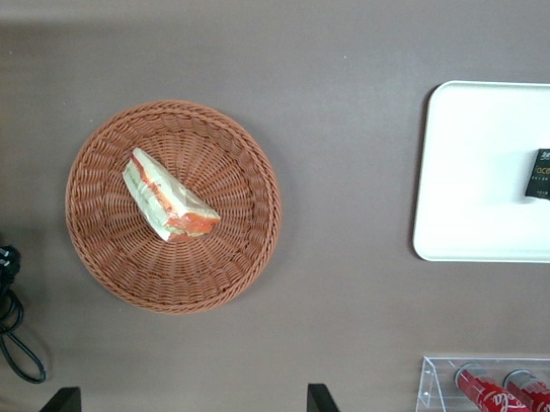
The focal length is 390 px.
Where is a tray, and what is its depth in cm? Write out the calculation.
Location: (487, 129)
Edge pixels: (493, 260), (495, 83)
Span in pixels = sqrt((495 - 493)**2 + (260 - 83)**2) = 177 px
Actual span ~ 26.7 cm
Depth = focal length * actual span / span in pixels = 390 * 26.7 / 177 = 58.8 cm
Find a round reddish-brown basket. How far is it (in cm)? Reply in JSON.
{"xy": [181, 277], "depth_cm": 59.1}
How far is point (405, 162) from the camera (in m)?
0.58
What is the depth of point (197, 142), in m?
0.56
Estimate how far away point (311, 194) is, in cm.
59.1
